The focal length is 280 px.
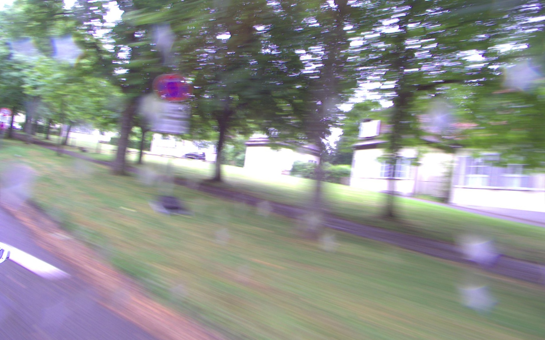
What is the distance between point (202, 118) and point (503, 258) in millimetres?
16524

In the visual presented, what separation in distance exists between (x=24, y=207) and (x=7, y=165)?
8.78 meters

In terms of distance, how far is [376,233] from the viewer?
710 cm

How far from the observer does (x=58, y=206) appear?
635 cm

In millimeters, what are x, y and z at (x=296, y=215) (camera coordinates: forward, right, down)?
(8082, 655, 1055)

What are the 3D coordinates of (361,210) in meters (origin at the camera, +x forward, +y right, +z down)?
(10.98, 3.43, 1.24)

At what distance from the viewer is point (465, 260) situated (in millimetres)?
5463

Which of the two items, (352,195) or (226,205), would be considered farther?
(352,195)

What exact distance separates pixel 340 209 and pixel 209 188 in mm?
5591

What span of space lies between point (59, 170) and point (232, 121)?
8595 millimetres

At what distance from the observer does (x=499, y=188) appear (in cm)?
1487

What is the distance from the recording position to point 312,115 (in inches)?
206

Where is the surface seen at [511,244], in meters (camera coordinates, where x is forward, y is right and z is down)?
(7.21, 6.12, 1.66)

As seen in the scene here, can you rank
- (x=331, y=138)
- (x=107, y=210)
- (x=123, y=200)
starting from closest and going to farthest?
(x=331, y=138) < (x=107, y=210) < (x=123, y=200)

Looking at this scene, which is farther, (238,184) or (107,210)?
(238,184)

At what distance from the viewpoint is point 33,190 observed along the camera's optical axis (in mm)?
7874

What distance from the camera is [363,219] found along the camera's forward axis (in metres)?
8.76

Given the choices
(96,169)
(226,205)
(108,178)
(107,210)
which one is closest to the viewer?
(107,210)

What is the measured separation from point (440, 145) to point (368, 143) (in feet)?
47.3

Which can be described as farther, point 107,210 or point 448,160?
point 448,160

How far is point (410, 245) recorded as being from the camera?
20.4 ft

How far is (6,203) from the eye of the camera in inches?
292

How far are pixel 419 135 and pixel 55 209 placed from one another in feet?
42.6
